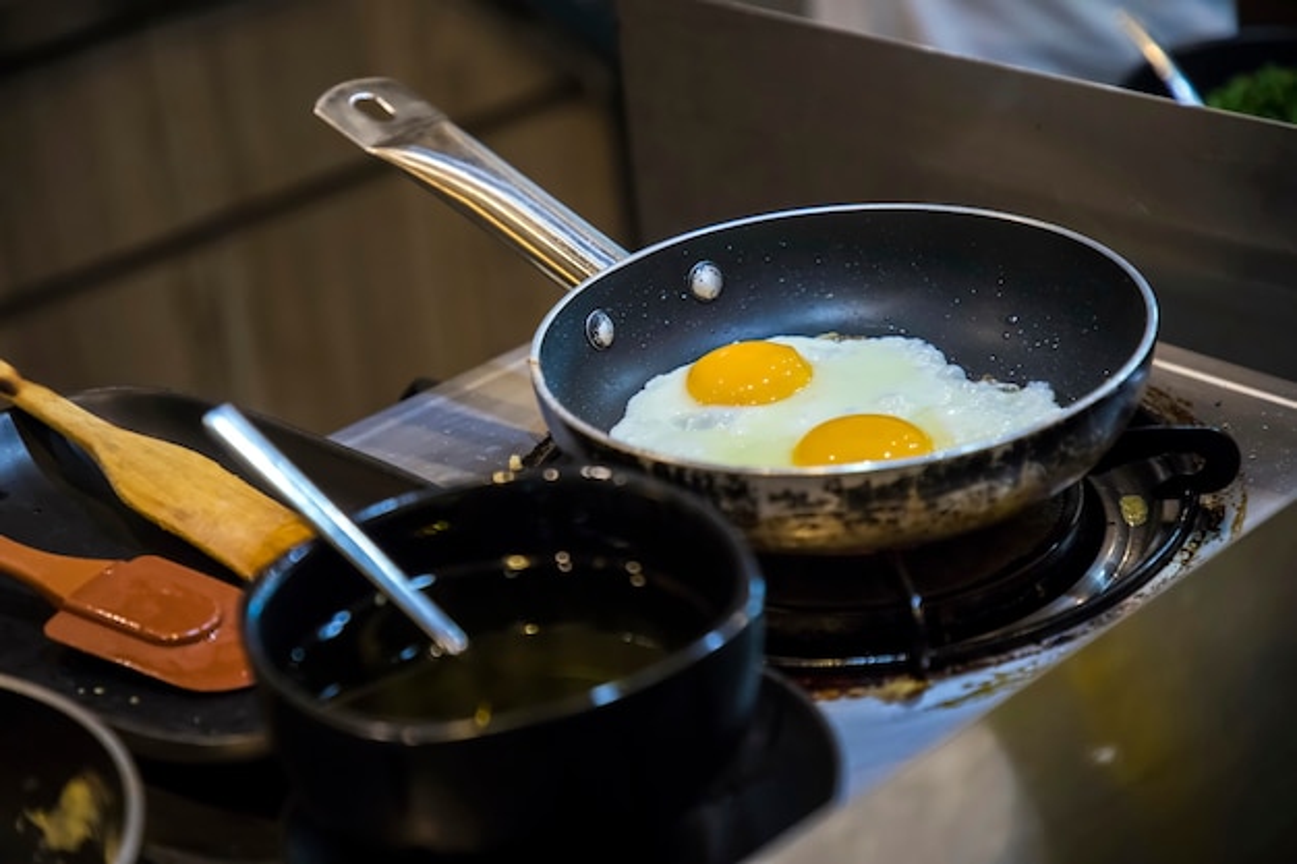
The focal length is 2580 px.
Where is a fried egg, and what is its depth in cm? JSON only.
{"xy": [825, 402], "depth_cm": 83.8}
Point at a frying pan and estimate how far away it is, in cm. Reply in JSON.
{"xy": [806, 291], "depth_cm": 88.7}
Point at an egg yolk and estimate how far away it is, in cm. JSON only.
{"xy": [860, 440], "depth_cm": 79.3}
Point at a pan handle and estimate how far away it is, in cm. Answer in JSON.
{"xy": [469, 175], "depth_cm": 89.4}
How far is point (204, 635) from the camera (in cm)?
74.7
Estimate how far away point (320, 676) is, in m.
0.675
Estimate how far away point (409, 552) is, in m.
0.699
